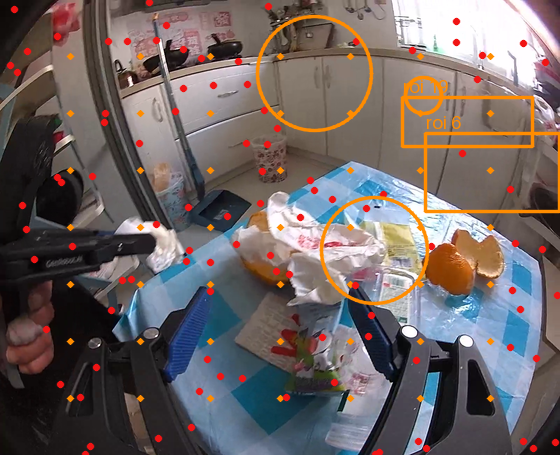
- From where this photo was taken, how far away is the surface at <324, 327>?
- Depth: 143 mm.
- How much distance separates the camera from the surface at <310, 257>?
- About 177 mm.
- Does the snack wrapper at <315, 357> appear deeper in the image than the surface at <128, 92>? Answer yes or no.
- No
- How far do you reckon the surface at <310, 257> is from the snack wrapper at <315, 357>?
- About 81 mm, straight-line.
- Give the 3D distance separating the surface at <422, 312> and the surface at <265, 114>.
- Estimated: 1420 mm.
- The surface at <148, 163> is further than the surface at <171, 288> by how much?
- Looks like 654 mm.
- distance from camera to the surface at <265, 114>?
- That's 1271 mm.
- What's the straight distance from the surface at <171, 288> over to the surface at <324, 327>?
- roughly 200 mm
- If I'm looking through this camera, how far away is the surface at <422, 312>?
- Its depth is about 190 mm.
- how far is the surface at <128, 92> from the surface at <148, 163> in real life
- The distance is about 393 mm.
